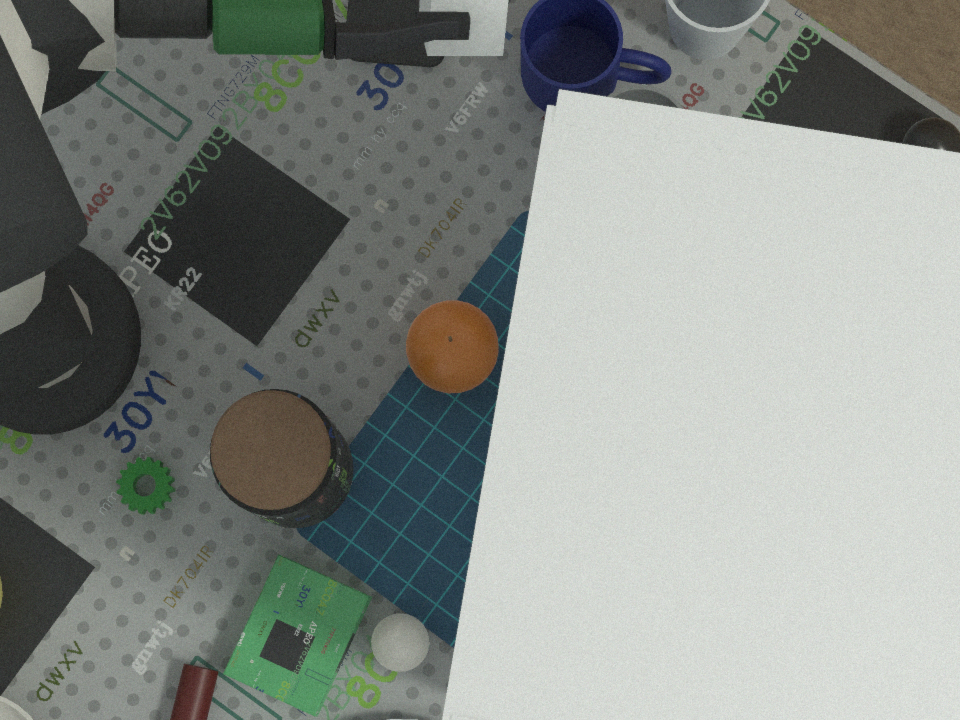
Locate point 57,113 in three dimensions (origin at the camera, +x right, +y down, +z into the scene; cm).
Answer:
(-30.7, -17.9, 149.4)

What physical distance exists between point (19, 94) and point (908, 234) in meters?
0.482

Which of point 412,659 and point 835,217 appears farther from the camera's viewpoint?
point 412,659

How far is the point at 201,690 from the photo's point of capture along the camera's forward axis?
1407mm

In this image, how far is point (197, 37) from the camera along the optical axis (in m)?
1.164

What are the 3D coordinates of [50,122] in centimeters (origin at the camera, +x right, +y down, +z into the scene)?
(-31.2, -17.3, 149.3)

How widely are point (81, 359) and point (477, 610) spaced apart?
1.999ft

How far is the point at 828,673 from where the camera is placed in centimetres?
77.1

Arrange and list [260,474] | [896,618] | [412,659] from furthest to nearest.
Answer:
[412,659] → [260,474] → [896,618]

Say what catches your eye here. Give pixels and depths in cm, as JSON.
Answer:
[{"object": "jar", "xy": [281, 458], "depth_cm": 129.9}, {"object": "box", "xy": [297, 635], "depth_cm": 140.8}]

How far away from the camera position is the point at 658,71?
56.19 inches

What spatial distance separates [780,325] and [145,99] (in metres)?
0.809

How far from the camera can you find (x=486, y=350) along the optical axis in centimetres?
140.9

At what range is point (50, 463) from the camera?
1.457 metres

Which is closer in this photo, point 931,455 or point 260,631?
point 931,455

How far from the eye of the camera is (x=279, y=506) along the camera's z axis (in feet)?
4.253

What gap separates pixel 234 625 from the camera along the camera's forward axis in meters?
1.437

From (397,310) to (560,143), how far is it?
0.672 meters
